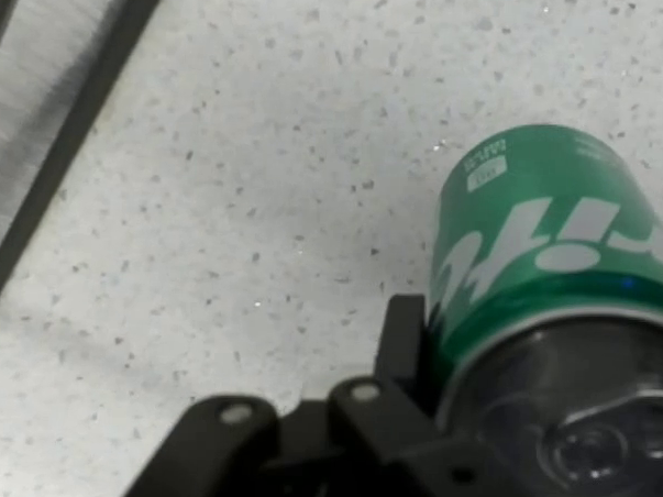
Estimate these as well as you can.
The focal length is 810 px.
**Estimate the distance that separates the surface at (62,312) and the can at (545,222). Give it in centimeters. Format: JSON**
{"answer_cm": 18}

